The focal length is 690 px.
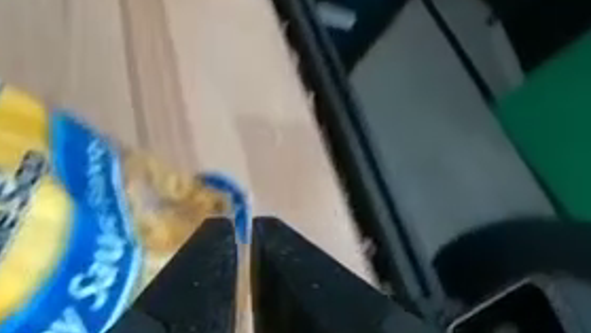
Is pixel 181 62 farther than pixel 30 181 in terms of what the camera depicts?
Yes

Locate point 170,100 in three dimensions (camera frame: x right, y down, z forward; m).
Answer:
(-0.053, -0.028, 0.284)

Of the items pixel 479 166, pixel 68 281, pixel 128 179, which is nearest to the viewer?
pixel 68 281

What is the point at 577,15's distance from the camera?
248.6cm

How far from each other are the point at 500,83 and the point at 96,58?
251.4cm

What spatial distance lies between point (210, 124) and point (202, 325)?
22.3cm

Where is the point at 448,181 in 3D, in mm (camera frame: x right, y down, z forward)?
(412, 37, 2022)

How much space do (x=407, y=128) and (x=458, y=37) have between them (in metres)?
0.83

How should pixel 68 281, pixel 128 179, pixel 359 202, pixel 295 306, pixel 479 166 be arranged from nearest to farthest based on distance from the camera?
pixel 295 306 < pixel 68 281 < pixel 128 179 < pixel 359 202 < pixel 479 166

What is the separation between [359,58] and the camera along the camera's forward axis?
0.70 metres

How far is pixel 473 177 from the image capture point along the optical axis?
2.11 m

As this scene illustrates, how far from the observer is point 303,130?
0.32 meters

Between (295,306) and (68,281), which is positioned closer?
(295,306)

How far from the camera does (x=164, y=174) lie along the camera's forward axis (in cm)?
21.1

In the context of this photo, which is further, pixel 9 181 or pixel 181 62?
pixel 181 62

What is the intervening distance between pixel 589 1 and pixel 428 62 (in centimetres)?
54.9

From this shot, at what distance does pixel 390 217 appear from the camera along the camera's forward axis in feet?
0.98

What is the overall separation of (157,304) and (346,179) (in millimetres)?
243

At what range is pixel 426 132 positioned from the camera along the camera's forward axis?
2.15 metres

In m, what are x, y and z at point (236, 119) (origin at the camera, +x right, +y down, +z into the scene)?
(-0.027, -0.021, 0.301)

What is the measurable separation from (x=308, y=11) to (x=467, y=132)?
1955 millimetres

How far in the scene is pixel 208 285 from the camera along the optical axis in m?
0.08

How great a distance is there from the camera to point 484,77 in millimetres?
2625
